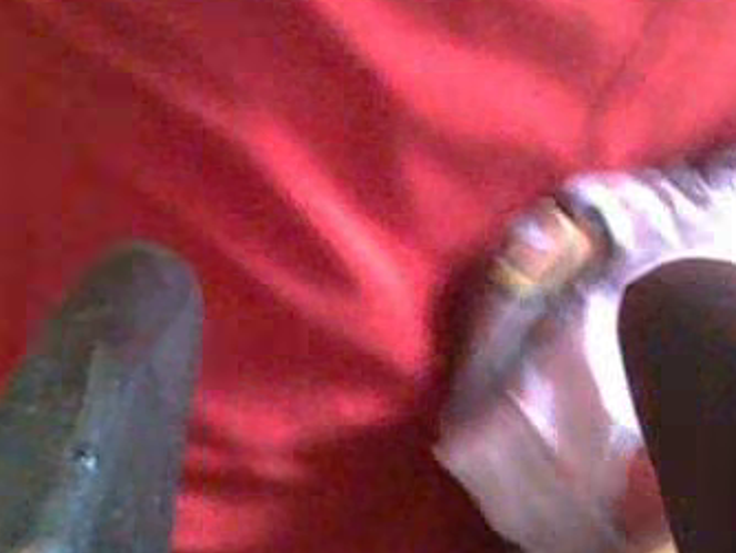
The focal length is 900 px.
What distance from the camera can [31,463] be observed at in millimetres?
62

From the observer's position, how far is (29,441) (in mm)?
64

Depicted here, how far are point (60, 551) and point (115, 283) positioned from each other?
0.035 metres

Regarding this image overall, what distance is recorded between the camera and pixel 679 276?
0.318 ft

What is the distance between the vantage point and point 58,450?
6.3 centimetres

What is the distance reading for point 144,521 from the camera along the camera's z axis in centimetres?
7.3

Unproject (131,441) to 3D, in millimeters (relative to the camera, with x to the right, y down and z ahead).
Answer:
(-19, 13, 70)

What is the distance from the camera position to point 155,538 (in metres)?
0.077

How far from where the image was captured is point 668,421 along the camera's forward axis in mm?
93

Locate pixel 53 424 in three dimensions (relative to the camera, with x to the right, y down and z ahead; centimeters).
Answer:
(-2.3, 1.1, 6.5)

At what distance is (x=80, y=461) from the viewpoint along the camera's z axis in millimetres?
63

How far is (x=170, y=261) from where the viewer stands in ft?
0.320

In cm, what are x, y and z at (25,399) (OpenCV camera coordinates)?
(-2.6, 0.9, 6.8)
